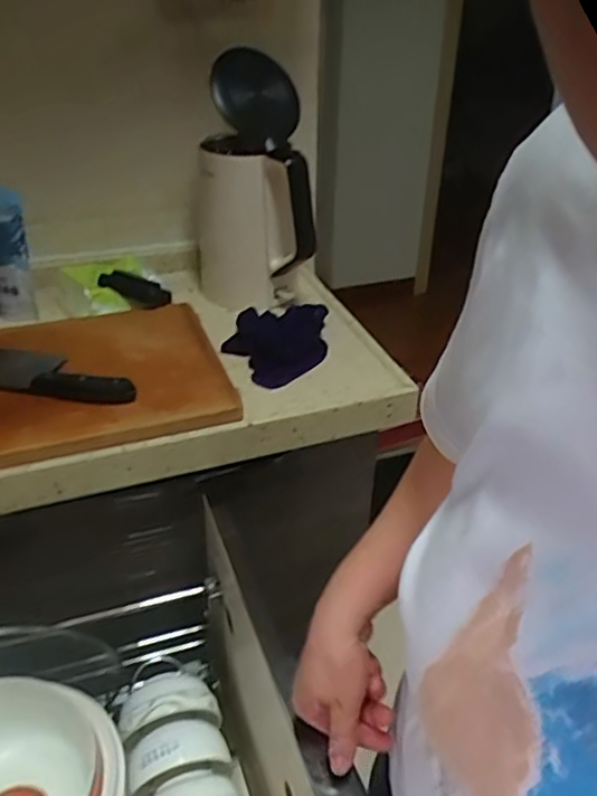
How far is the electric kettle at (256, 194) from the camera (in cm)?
84.0
